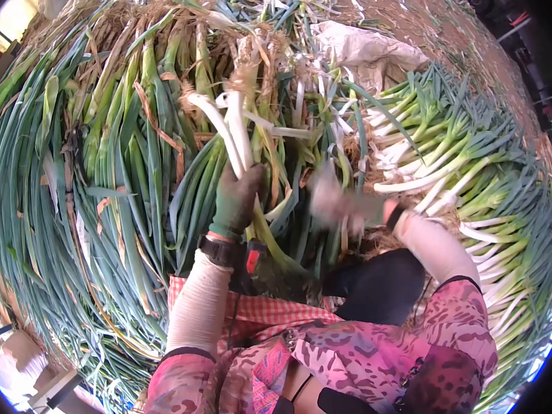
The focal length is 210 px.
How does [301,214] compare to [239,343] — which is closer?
[239,343]

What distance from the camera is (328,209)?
486 millimetres

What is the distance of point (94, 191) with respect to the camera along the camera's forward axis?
32.6 centimetres

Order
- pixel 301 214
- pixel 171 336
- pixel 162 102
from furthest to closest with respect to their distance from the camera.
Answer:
pixel 301 214, pixel 162 102, pixel 171 336

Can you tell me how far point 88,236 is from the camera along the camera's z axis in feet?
1.140

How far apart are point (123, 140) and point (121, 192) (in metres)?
0.105

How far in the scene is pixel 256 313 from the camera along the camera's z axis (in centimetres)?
36.7

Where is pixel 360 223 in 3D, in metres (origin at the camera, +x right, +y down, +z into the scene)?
(0.197, 0.039, 0.468)

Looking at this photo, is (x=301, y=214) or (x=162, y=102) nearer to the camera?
(x=162, y=102)

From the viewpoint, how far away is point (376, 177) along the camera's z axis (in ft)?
2.058

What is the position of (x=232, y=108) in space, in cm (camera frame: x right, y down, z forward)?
(-7.4, -17.2, 33.6)

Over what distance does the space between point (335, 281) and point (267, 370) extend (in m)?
0.541

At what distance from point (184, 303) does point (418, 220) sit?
422mm

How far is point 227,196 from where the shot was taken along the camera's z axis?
31.0 centimetres

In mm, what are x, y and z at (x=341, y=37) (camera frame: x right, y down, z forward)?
(327, -793, 724)

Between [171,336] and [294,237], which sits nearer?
[171,336]

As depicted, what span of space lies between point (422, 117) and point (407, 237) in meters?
0.602

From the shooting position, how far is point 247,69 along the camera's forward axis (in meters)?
0.431

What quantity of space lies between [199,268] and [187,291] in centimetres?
4.1

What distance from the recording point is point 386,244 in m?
0.583

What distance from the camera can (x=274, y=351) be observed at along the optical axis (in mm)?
209

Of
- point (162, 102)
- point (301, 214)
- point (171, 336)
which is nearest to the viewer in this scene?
point (171, 336)

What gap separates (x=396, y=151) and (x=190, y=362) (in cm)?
79.5
